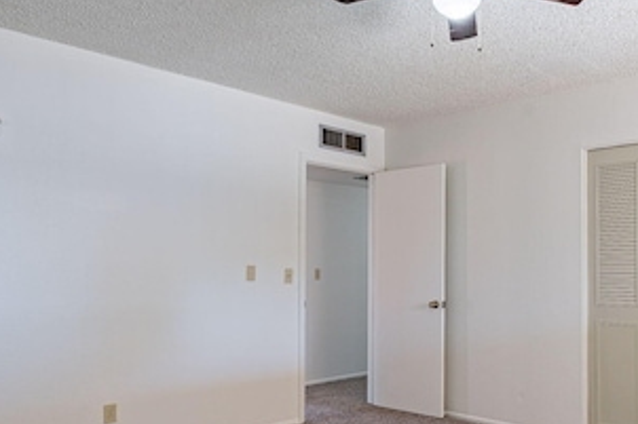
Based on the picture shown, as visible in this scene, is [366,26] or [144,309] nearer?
[366,26]

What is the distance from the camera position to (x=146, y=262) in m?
4.10

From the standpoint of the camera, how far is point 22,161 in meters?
3.73

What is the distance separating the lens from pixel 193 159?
434cm

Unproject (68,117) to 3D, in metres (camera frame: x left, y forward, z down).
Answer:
(1.37, 3.90, -0.52)

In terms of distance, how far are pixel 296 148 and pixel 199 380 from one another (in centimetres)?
184

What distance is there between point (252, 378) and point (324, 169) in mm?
2020

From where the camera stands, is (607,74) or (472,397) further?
(472,397)

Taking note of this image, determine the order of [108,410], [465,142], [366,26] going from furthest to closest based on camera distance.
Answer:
1. [465,142]
2. [108,410]
3. [366,26]

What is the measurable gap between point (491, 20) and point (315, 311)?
4.05m

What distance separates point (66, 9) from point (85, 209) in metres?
1.13

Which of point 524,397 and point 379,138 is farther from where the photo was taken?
point 379,138

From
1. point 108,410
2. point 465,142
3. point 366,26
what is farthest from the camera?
point 465,142

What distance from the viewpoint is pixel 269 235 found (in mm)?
4636

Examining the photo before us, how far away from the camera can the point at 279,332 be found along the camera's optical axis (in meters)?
4.64

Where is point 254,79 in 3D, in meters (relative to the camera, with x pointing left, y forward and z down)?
(0.38, 4.27, -0.86)

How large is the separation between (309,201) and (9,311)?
3315mm

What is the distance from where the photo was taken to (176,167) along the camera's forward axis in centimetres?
427

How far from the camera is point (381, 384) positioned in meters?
5.13

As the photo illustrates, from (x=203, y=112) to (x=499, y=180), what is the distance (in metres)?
2.14

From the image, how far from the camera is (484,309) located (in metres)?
4.47

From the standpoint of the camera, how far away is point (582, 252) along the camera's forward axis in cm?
387

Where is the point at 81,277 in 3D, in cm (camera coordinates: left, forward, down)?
(132, 385, 40)
